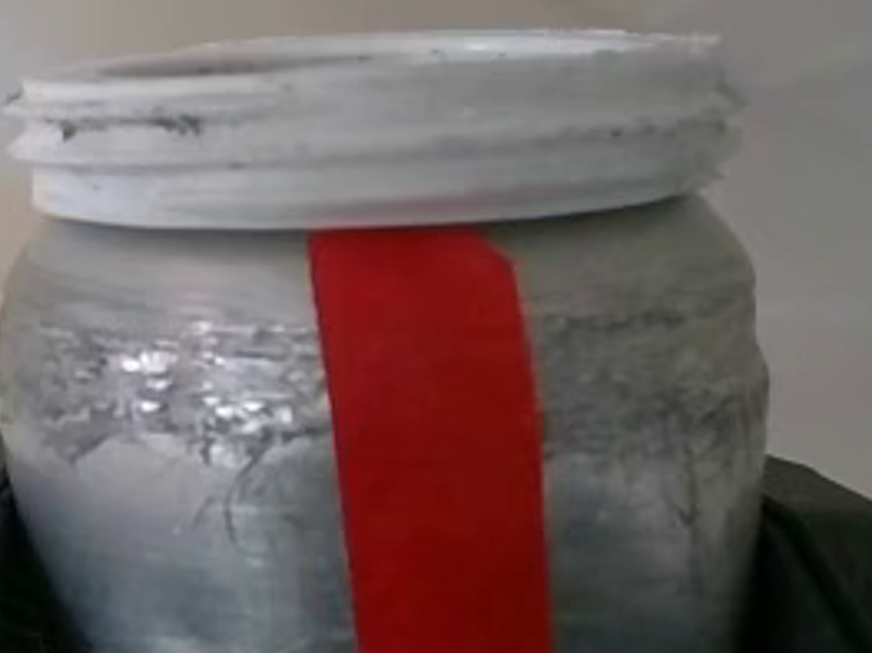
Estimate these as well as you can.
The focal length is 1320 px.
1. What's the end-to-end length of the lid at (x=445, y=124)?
4.0cm.
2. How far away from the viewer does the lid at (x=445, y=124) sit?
6.5cm.
